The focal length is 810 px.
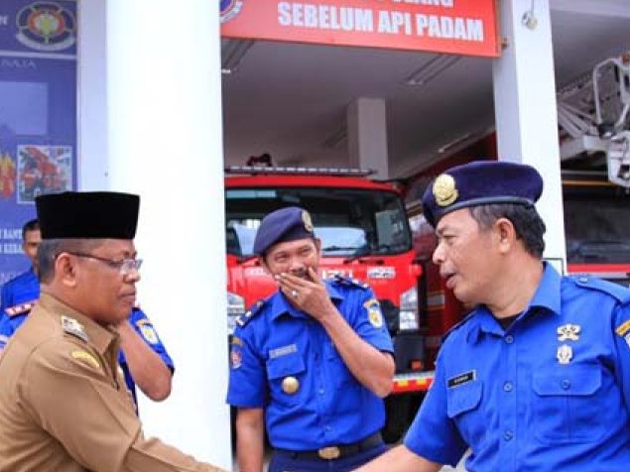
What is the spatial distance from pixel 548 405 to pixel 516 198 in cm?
49

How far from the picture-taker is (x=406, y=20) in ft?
22.9

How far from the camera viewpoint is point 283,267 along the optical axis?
9.16 ft

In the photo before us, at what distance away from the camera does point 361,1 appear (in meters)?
6.86

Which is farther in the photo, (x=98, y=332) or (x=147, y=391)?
(x=147, y=391)

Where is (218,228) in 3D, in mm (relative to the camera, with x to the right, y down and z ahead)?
(-447, -33, 3764)

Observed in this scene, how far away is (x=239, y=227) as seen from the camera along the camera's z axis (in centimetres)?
664

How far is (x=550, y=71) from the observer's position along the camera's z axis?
7295 mm

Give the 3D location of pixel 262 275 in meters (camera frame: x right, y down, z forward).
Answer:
(-0.41, 0.31, 6.34)

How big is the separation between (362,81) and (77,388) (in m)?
8.44

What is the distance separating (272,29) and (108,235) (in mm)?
4878

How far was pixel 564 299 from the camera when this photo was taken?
6.21 ft

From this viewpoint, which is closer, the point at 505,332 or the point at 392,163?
the point at 505,332

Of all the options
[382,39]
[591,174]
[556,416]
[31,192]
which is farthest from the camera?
[591,174]

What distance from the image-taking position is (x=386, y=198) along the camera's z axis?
289 inches

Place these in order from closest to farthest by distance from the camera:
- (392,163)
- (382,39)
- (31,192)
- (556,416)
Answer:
1. (556,416)
2. (31,192)
3. (382,39)
4. (392,163)

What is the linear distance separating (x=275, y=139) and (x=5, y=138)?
6.81 m

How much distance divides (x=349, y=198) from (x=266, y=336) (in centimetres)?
435

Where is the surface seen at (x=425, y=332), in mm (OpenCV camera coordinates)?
(991, 874, 7303)

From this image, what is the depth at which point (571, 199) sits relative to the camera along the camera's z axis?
799 centimetres

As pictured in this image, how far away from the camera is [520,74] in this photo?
7179 millimetres

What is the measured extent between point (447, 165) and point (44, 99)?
6.00 meters

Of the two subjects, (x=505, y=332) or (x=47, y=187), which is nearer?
(x=505, y=332)
